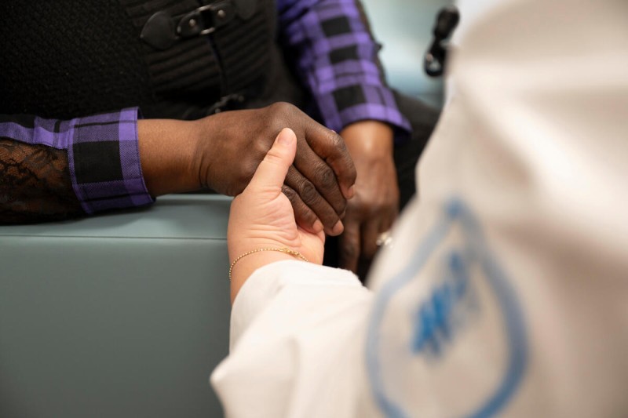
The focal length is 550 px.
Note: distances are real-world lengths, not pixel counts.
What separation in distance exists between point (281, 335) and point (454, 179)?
0.52 feet

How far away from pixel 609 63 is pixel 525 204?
0.23 ft

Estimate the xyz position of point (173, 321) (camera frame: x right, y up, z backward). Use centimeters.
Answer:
(-17, -13, -65)

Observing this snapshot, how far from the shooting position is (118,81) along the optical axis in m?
0.68

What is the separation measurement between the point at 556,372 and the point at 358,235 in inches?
21.1

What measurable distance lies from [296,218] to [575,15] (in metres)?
0.40

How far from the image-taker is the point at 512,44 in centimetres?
26

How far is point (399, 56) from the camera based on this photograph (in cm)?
138

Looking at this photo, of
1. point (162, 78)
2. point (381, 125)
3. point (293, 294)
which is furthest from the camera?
point (381, 125)

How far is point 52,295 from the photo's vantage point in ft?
2.07

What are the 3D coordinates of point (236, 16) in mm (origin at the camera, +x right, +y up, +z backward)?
(-100, 251, -709)

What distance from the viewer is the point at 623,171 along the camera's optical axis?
0.75 feet

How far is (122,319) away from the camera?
65 cm

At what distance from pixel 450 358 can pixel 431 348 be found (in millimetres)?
11

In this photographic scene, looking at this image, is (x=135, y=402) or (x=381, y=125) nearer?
(x=135, y=402)

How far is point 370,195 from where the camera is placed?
0.78m

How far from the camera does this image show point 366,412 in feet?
0.95

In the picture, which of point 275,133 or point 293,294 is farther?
point 275,133

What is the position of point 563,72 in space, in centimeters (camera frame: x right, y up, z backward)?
(11, 6, -25)

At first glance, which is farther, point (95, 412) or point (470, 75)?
point (95, 412)

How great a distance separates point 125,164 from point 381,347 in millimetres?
436

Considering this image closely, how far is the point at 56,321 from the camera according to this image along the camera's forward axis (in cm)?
65

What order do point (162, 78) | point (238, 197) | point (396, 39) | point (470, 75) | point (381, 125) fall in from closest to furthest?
point (470, 75)
point (238, 197)
point (162, 78)
point (381, 125)
point (396, 39)
